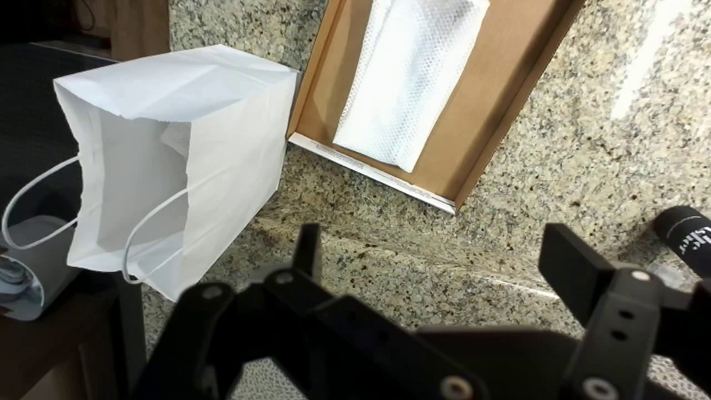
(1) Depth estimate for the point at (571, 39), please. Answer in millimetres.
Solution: Estimated at 613 millimetres.
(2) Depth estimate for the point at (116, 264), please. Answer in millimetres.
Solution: Estimated at 485 millimetres.
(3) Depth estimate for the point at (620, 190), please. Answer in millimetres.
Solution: Estimated at 693 millimetres.
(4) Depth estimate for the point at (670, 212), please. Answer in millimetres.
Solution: Estimated at 681 millimetres.
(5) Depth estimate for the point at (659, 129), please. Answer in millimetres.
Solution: Estimated at 647 millimetres.
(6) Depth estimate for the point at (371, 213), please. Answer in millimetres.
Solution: Estimated at 766 millimetres.
